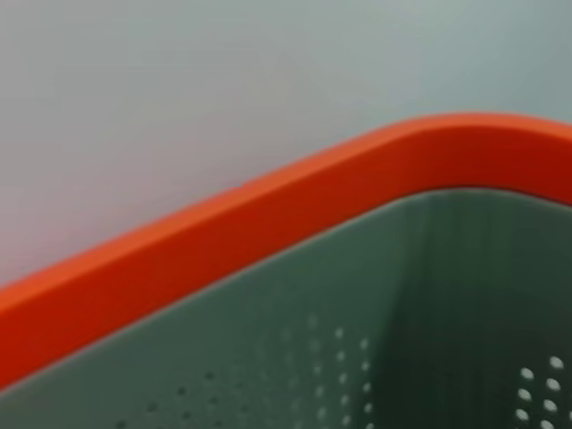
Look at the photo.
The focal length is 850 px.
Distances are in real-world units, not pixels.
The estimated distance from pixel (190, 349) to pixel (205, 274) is 2.4 cm.
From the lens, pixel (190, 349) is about 25.3 cm away.
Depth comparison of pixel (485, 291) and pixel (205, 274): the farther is pixel (485, 291).
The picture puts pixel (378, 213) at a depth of 28.4 cm.
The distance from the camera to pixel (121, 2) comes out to 24.5 cm.
